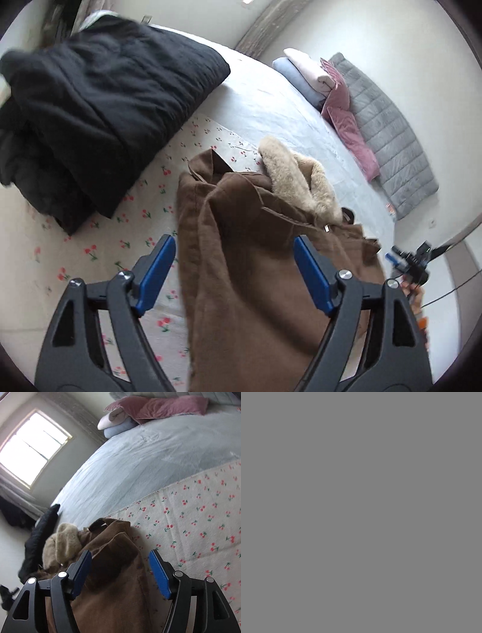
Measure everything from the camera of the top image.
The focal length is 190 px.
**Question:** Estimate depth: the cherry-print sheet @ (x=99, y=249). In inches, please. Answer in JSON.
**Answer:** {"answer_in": 5.8}

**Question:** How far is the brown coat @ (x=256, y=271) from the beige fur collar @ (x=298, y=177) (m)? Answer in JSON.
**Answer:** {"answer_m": 0.202}

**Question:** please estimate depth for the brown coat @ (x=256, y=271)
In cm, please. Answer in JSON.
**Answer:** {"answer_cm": 19.9}

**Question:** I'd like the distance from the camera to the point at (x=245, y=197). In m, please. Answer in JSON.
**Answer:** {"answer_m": 0.195}

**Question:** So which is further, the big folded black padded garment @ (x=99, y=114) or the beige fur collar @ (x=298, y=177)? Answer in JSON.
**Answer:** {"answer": "beige fur collar"}

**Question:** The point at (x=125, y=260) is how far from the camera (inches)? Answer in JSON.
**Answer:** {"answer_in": 6.4}

